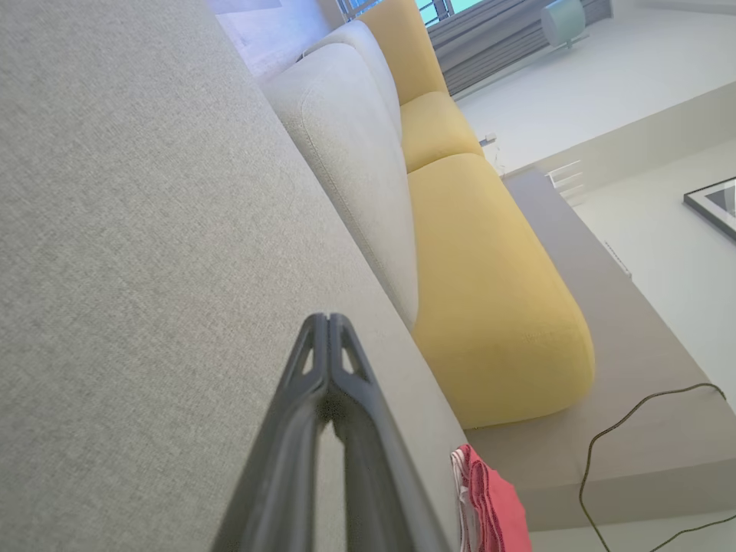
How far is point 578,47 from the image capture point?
298.0cm

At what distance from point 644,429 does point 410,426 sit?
0.72 metres

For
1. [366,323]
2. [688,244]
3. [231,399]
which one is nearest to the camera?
[231,399]

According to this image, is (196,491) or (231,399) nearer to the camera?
(196,491)

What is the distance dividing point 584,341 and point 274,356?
2.618 feet

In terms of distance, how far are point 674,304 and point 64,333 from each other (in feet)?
5.44

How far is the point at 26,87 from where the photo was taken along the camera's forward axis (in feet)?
0.47

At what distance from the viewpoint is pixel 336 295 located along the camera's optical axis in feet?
1.16

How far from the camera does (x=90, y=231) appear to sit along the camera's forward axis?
14.9cm

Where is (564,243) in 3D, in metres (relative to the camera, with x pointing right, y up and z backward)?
(0.701, 0.115, -1.428)

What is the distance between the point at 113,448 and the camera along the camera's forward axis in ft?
0.44

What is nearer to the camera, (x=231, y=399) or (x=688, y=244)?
(x=231, y=399)

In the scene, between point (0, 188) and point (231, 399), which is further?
point (231, 399)

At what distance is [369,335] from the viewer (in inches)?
15.35

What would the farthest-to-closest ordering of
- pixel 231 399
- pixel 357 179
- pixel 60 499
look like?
pixel 357 179 > pixel 231 399 > pixel 60 499

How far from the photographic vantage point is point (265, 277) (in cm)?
25.3

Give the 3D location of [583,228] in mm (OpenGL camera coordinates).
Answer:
(773, 168, -1440)

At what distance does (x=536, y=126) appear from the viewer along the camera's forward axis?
223.7cm

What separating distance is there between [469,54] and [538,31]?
0.55 meters

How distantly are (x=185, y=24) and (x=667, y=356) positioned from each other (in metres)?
1.15

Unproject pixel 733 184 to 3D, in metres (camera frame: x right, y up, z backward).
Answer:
(1.448, 0.364, -1.597)

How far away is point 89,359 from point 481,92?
3.55 metres

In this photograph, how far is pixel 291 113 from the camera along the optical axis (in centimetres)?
61.3
